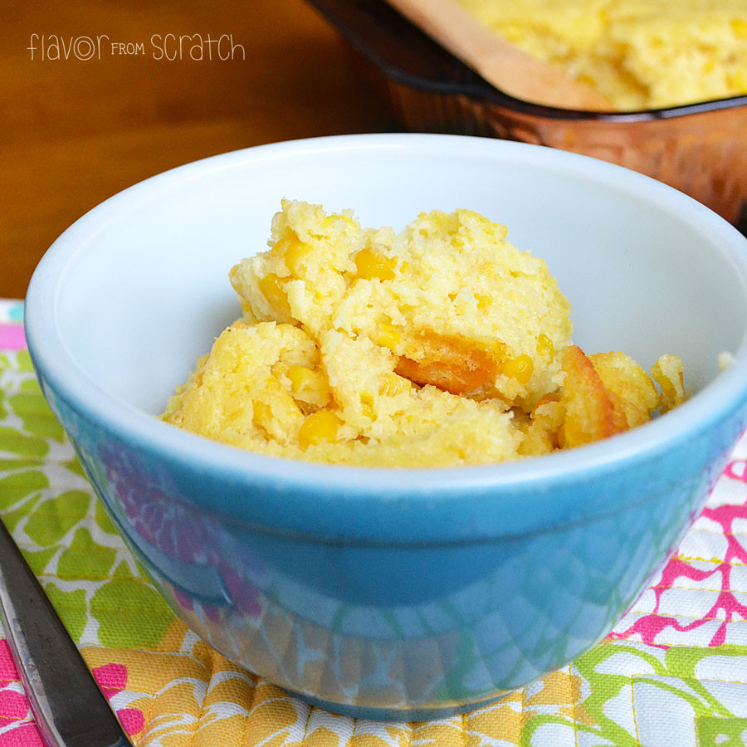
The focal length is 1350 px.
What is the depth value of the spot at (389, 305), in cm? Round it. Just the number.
27
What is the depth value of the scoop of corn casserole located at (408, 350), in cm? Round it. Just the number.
27
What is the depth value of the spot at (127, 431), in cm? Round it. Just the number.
22
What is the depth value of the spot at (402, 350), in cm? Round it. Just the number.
27
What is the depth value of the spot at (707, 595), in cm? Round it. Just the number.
30
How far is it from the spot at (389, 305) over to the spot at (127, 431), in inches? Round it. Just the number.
3
